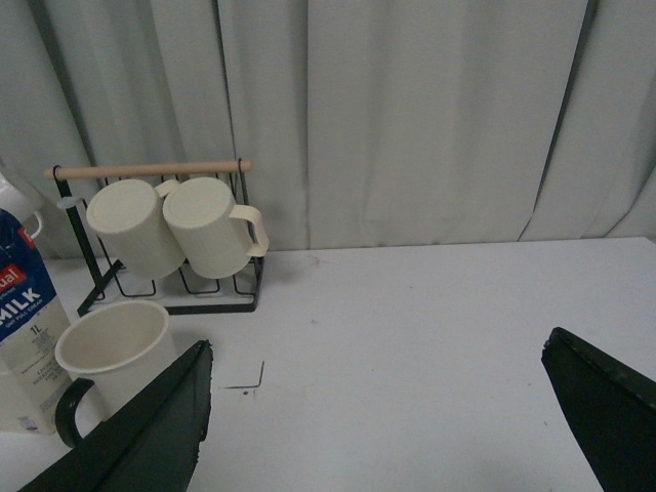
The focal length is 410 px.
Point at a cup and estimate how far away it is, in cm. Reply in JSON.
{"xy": [208, 224], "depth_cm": 41.7}
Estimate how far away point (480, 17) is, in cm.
45.8
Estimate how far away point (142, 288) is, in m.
0.55
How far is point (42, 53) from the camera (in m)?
0.47
